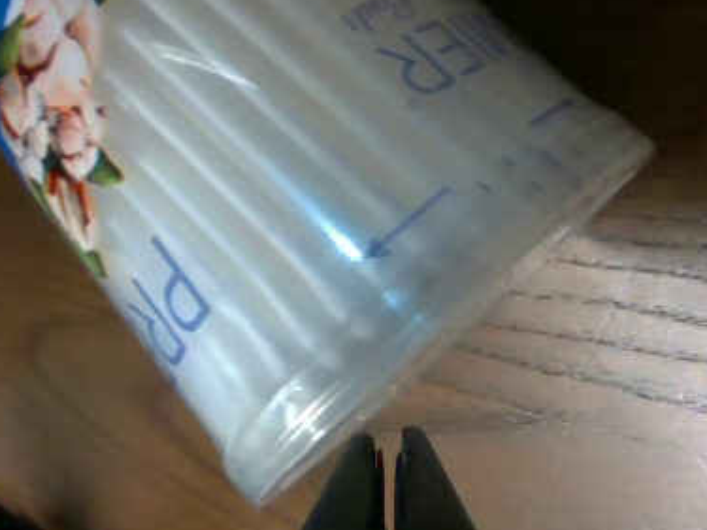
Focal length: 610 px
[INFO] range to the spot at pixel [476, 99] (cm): 7.0
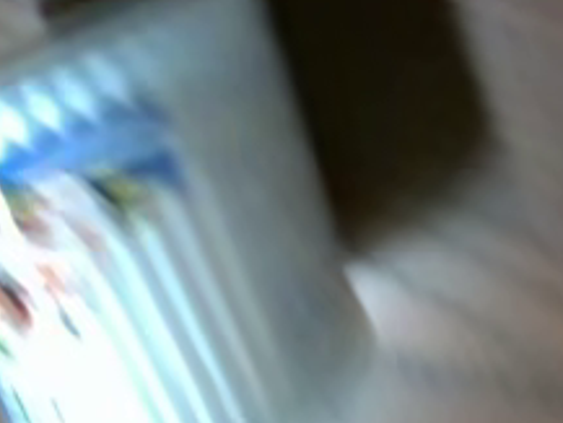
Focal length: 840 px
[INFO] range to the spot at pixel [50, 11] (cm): 19.4
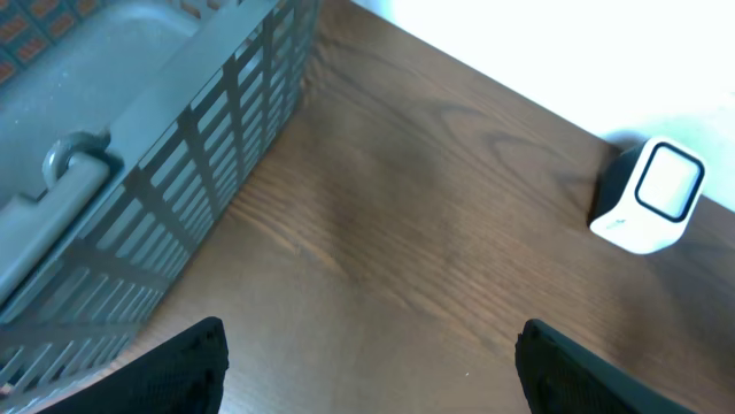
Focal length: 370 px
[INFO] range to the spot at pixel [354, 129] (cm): 46.1
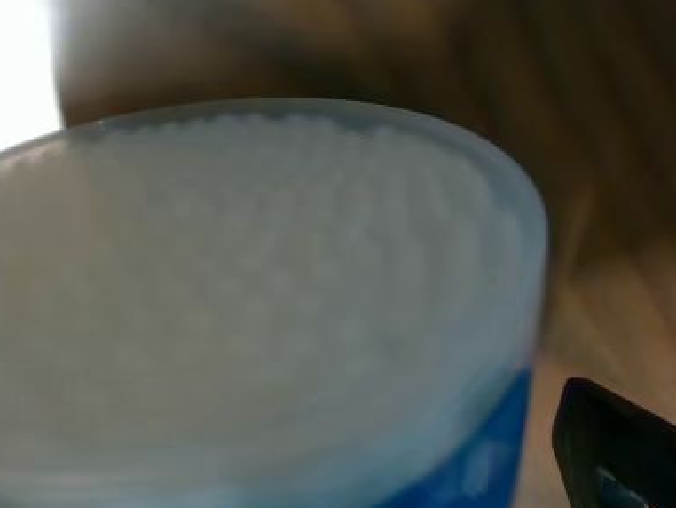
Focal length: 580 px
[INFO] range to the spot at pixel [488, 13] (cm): 9.5
